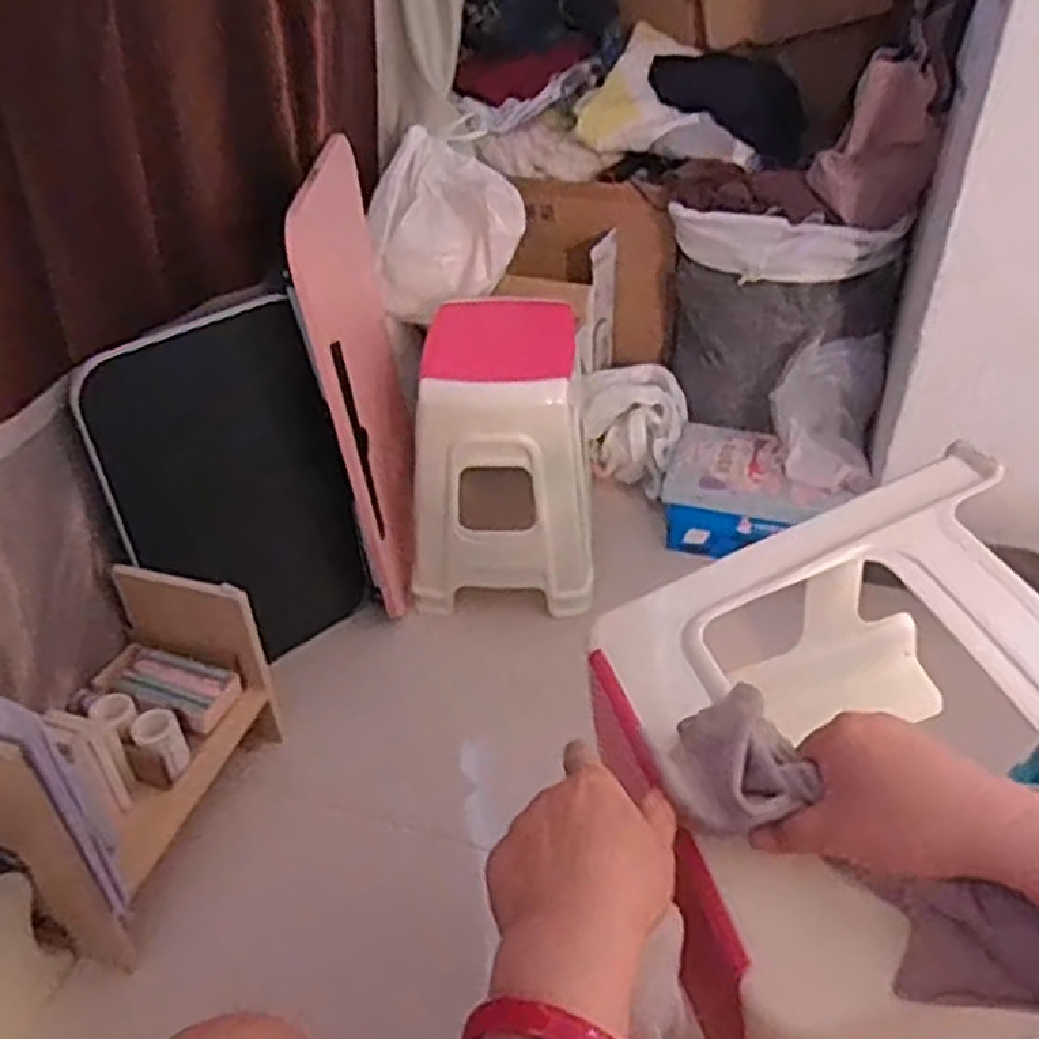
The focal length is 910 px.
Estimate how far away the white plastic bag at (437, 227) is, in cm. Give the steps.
Edge pixels: (477, 157), (391, 316)
Actual size ≈ 27.8 cm
Size in the image = √((477 - 391)² + (316 - 157)²) = 181 px
Distance from the camera = focal length · actual size / size in the image = 910 · 27.8 / 181 = 139.8 cm
